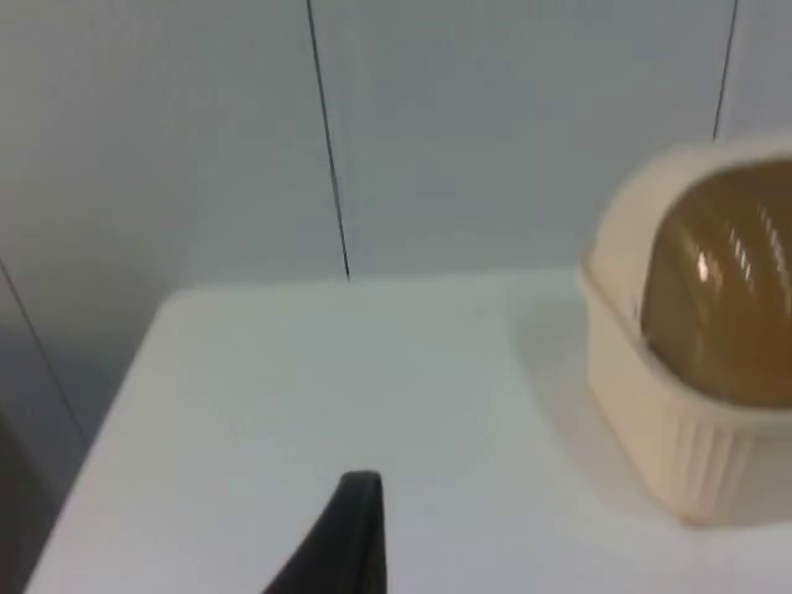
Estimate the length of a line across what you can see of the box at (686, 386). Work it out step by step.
Real span: about 27.0 cm
Edges: (686, 146), (686, 521)
Span in the image = 521 - 146 = 375 px
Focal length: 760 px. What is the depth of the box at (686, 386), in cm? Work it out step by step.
Distance = focal length * real span / span in the image = 760 * 27.0 / 375 = 54.7 cm
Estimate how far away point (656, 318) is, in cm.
54.0
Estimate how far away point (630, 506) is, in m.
0.573
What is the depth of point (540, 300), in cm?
82.3
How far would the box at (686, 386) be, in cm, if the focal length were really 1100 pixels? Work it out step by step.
Distance = focal length * real span / span in the image = 1100 * 27.0 / 375 = 79.2 cm
